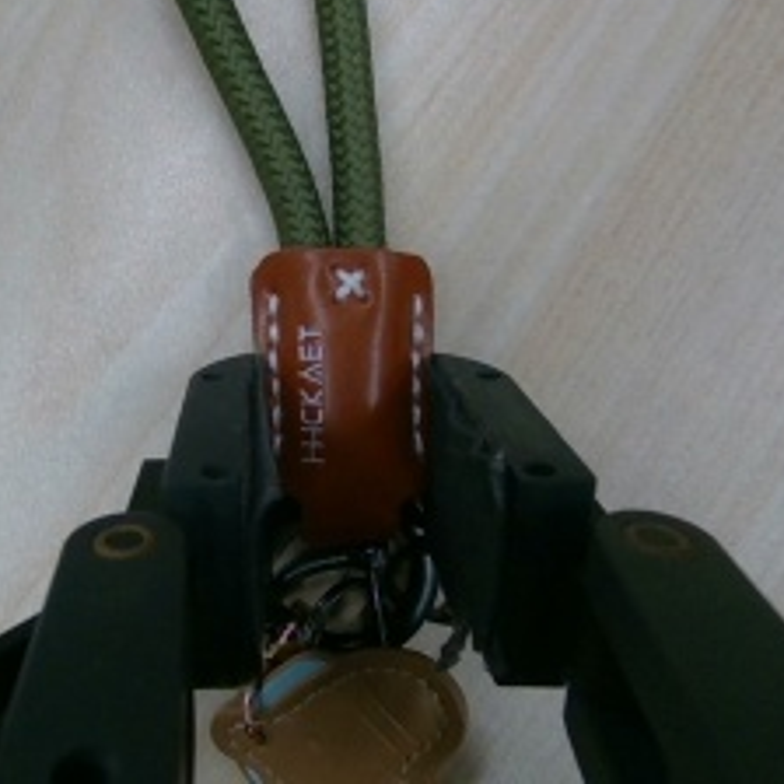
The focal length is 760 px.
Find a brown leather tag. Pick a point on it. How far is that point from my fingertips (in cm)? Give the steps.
Where the fingertips would meet: at (348, 414), depth ≈ 11.4 cm
Brown leather tag: at (362, 712), depth ≈ 8.2 cm
Ahead = object depth − fingertip depth = 8.2 − 11.4 = -3.2 cm
Right of the fingertips ≈ -0.1 cm
Down from the fingertips ≈ 3.0 cm
Distance = √(ahead² + right² + down²) = √((-3.2)² + (-0.1)² + 3.0²) = 4.4 cm
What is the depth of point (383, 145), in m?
0.111
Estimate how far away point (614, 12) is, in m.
0.110
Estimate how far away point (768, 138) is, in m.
0.110
